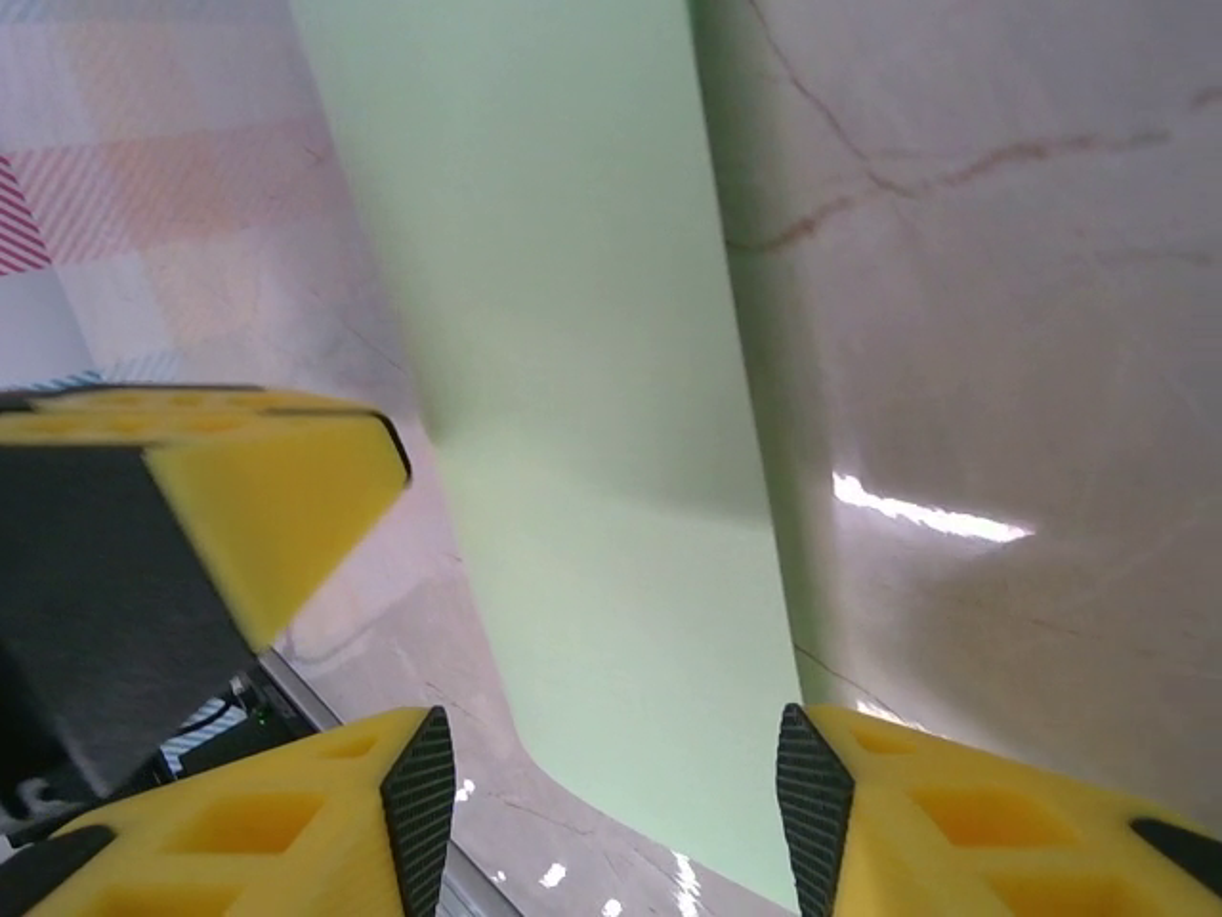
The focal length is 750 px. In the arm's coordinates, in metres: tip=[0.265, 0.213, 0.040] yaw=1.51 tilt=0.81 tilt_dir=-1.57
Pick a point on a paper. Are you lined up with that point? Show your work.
Paper: at (573, 287)
Spot straight below the gripper: (771, 621)
Offset right in the image ~ -0.042 m
Offset up in the image ~ 0.043 m
Image right, in the arm's axes = (cos(yaw), sin(yaw)) = (cos(1.51), sin(1.51)) = (0.061, 0.998)
Image up, in the arm's axes = (-sin(yaw), cos(yaw)) = (-0.998, 0.061)
Move = offset right * image right + offset up * image up = -0.042 * (0.061, 0.998) + 0.043 * (-0.998, 0.061) = (-0.045, -0.039) m
Target = tip + move = (0.265, 0.213) + (-0.045, -0.039) = (0.220, 0.174) m
Length of the move = sqrt((-0.045)**2 + (-0.039)**2) = 0.060 m
Lined up (within 0.02 m)? 0.060 >= 0.02, so no
